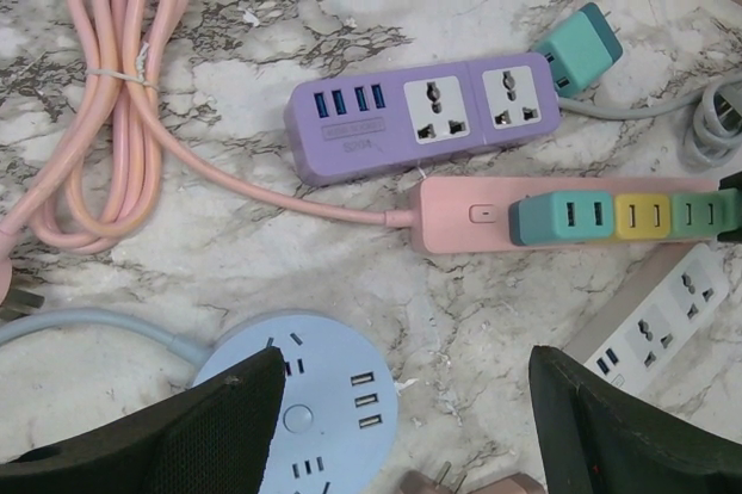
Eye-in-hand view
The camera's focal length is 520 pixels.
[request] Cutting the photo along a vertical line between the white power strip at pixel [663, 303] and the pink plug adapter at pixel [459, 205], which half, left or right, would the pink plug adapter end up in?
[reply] left
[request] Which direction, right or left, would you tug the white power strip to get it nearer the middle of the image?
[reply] left
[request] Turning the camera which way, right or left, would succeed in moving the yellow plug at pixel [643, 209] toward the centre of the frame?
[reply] right
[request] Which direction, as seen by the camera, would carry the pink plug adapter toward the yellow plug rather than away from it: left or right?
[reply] right
